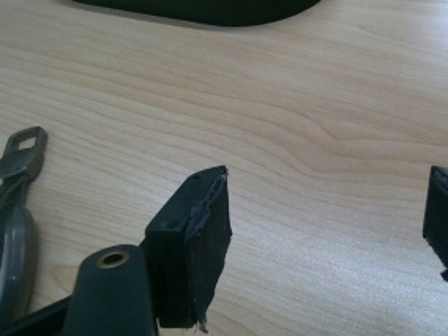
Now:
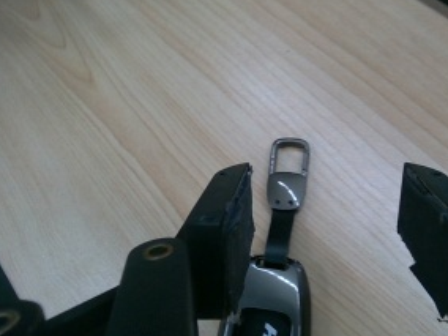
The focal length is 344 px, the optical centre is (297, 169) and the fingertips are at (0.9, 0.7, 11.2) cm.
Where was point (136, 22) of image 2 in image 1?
out of view
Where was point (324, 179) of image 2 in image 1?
[61, 148]
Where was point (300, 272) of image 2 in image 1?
[26, 218]
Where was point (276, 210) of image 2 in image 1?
[6, 179]
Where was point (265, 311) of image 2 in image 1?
out of view
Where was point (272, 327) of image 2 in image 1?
out of view
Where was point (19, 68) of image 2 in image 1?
out of view
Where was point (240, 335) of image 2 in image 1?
out of view
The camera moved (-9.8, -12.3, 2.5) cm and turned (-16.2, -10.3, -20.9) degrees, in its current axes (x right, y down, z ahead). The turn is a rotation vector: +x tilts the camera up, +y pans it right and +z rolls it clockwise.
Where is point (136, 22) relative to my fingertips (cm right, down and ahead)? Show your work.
Match in image 1: out of view, so can't triangulate
Depth ≈ 23.9 cm
Right of the camera = (x - centre x) × depth / focal length = (136 - 297) × 23.9 / 344 = -11.2 cm
Down from the camera = (y - centre y) × depth / focal length = (22 - 169) × 23.9 / 344 = -10.2 cm
Offset = (right, down, depth) - fingertips = (-11.2, -10.2, 23.9) - (0.9, 0.7, 11.2) = (-12.1, -10.9, 12.7) cm
Between the fingers? no
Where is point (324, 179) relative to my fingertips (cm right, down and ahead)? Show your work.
Match in image 1: (61, 148)
Lens distortion: small
Without the rotation = (61, 148) rotated by (16.2, 10.3, 20.9) degrees = (165, -19)
Disparity in y = -19 - 179 = -198 px
Pixels from centre = -19 - 169 = -188 px
Depth = (focal length × move down - pixels from centre × move ahead) / disparity = (344 × (-12.3) - (-188) × 2.5) / (-198) = (-4231.2 - (-470)) / (-198) = -3761.2 / (-198) = 19.0 cm
Right of the camera = (x - centre x) × depth / focal length = (324 - 297) × 19.0 / 344 = 1.5 cm
Down from the camera = (y - centre y) × depth / focal length = (179 - 169) × 19.0 / 344 = 0.6 cm
Offset = (right, down, depth) - fingertips = (1.5, 0.6, 19.0) - (0.9, 0.7, 11.2) = (0.6, -0.1, 7.8) cm
Between the fingers? no
